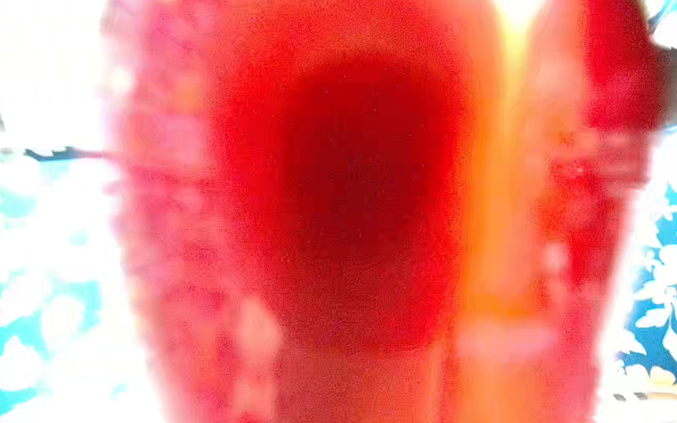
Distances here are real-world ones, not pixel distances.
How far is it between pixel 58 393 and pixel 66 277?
0.163 meters

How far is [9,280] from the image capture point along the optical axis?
0.477 m

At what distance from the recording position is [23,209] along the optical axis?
1.553 feet

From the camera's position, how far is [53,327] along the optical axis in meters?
0.515

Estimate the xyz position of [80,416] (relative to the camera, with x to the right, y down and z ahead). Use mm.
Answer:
(-375, 281, 526)

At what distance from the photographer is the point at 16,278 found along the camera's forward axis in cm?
48.0

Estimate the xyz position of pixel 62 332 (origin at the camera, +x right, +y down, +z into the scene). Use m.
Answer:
(-0.396, 0.163, 0.522)

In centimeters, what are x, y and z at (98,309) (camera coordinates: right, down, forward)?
(-36.4, 14.0, 54.9)

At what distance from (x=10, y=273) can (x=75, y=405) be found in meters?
0.213

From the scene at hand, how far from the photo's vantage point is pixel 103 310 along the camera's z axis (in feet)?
1.820

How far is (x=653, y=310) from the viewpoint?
0.554 meters

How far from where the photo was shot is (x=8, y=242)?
0.470 metres

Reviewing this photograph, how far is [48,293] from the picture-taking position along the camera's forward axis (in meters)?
0.506

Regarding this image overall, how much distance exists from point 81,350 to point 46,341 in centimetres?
4.7

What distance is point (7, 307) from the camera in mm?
479
